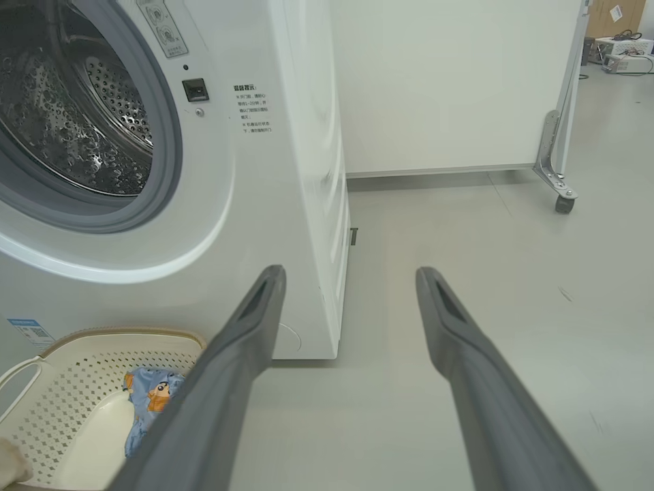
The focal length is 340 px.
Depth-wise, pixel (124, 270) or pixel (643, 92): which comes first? Pixel (124, 270).
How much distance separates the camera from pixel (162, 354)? 52.0 cm.
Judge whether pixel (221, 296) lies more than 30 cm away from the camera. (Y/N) Y.
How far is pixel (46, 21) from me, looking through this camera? 53.8 cm.
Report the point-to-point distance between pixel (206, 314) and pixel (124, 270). 12.9 cm.
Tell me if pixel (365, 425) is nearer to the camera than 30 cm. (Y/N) N.
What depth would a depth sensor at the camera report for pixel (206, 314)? 50.0 cm.
